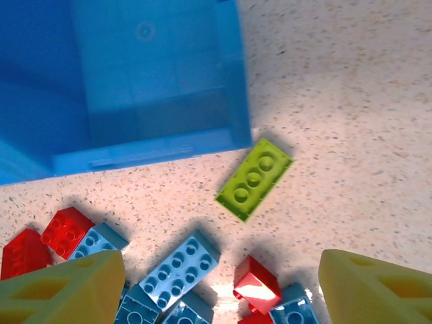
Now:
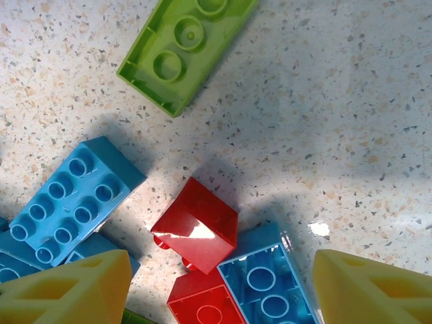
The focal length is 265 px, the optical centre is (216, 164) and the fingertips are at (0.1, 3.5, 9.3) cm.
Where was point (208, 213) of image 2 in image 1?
[263, 277]
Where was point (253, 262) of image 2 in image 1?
[289, 308]
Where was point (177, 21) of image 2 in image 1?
[246, 172]
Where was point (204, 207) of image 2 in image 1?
[260, 273]
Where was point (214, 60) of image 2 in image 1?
[264, 191]
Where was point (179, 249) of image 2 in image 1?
[248, 298]
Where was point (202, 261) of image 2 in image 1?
[261, 306]
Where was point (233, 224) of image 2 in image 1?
[276, 284]
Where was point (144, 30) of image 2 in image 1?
[230, 179]
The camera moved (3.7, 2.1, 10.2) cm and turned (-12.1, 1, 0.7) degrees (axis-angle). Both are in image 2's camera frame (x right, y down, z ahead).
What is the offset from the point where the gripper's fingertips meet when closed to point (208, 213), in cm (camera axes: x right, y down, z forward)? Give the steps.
Same point in image 1: (263, 277)
Lens distortion: small
With the camera's turn undone = (263, 277) rotated by (12.1, -1, -0.7) degrees = (256, 215)
Disparity in x = 256 - 208 = 48 px
Pixels from centre = 256 - 216 = 40 px
Depth = (focal length * move right - pixels from centre * move ahead) / disparity = (265 * 3.7 - 40 * 10.2) / 48 = (980.5 - 408) / 48 = 572.5 / 48 = 11.9 cm
Right of the camera = (x - centre x) * depth / focal length = (208 - 216) * 11.9 / 265 = -0.4 cm
Down from the camera = (y - centre y) * depth / focal length = (213 - 164) * 11.9 / 265 = 2.2 cm
Offset = (right, down, depth) - fingertips = (-0.4, 2.2, 11.9) - (0.1, 3.5, 9.3) = (-0.5, -1.3, 2.6) cm
Between the fingers? no
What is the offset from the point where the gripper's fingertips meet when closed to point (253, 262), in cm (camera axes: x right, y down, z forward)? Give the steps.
Same point in image 1: (289, 308)
Lens distortion: small
With the camera's turn undone = (289, 308) rotated by (12.1, -1, -0.7) degrees = (279, 241)
Disparity in x = 279 - 253 = 26 px
Pixels from centre = 279 - 216 = 63 px
Depth = (focal length * move right - pixels from centre * move ahead) / disparity = (265 * 3.7 - 63 * 10.2) / 26 = (980.5 - 642.6) / 26 = 337.9 / 26 = 13.0 cm
Right of the camera = (x - centre x) * depth / focal length = (253 - 216) * 13.0 / 265 = 1.8 cm
Down from the camera = (y - centre y) * depth / focal length = (262 - 164) * 13.0 / 265 = 4.8 cm
Offset = (right, down, depth) - fingertips = (1.8, 4.8, 13.0) - (0.1, 3.5, 9.3) = (1.7, 1.3, 3.7) cm
Between the fingers? no
